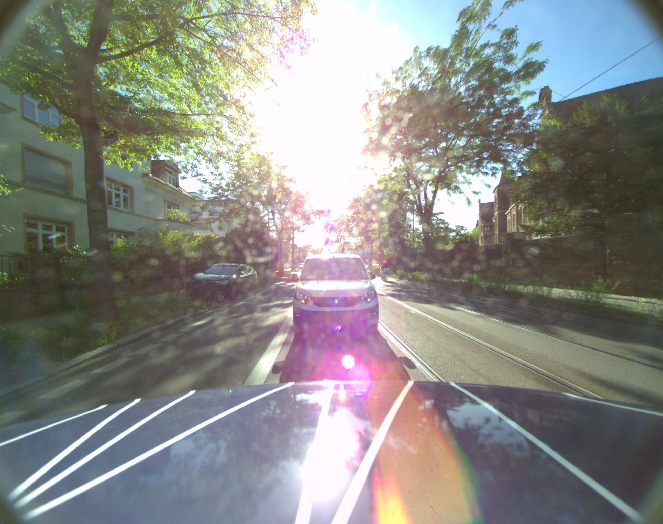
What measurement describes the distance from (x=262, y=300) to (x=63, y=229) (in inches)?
449

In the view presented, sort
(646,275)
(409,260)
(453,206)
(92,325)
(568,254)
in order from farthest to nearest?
(409,260), (453,206), (568,254), (646,275), (92,325)

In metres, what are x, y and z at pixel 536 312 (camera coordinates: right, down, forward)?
(6.33, 1.49, 7.22)

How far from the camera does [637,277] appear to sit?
7668 mm

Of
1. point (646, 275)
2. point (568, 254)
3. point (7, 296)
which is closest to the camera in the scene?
point (7, 296)

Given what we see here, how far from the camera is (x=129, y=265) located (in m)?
9.97

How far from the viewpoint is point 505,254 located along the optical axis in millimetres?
13049

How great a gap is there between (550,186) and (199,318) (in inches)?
728

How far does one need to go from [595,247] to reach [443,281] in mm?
6331

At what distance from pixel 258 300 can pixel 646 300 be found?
13.9 m

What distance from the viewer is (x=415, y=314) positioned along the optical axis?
23.7 ft

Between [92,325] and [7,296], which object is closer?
[92,325]

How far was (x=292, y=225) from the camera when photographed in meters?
41.8

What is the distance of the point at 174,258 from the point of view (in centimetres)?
1405

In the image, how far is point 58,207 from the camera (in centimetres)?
1178

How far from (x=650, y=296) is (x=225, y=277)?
15.2 metres

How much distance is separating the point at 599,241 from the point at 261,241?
29.0m

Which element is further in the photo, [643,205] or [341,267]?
[643,205]

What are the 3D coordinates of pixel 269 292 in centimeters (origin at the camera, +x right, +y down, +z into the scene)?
(-379, 164, 1393)

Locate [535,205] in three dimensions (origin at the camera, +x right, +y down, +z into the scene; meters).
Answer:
(12.74, -3.70, 14.63)

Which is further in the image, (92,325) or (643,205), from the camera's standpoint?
(643,205)

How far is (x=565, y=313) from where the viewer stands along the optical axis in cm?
660

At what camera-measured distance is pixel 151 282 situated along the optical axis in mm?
11181
